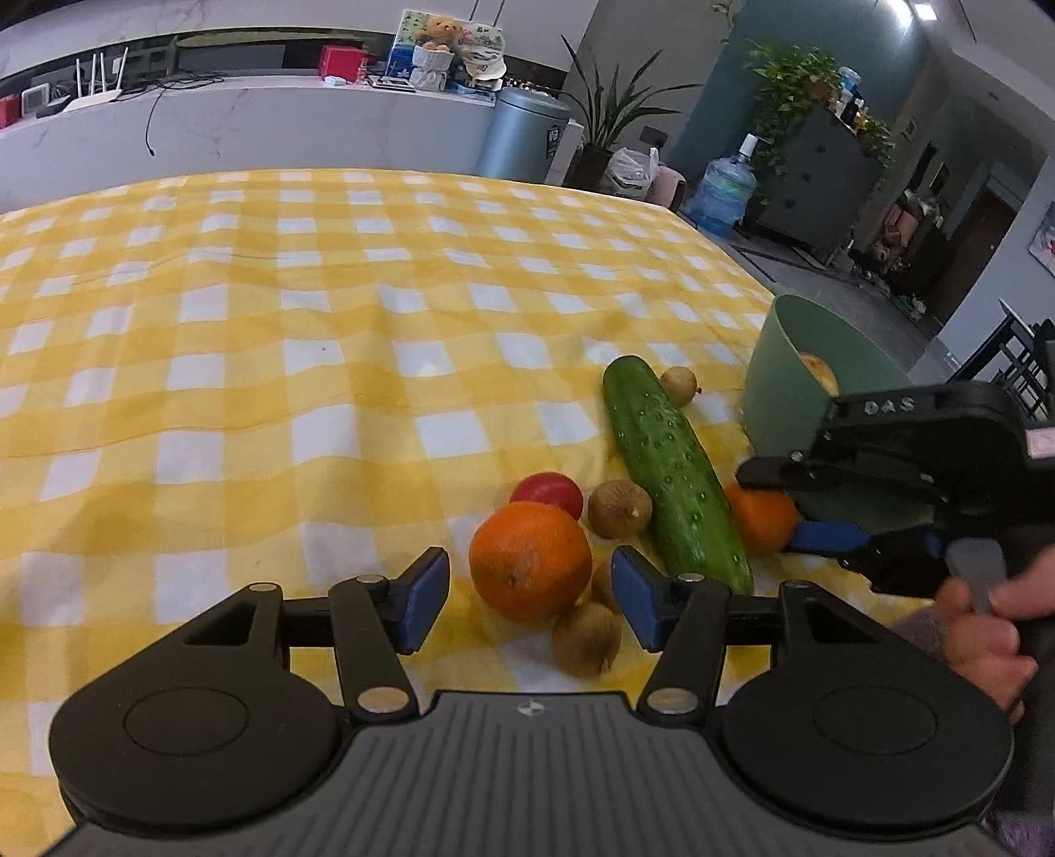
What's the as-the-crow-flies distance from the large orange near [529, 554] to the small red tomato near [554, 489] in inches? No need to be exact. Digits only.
2
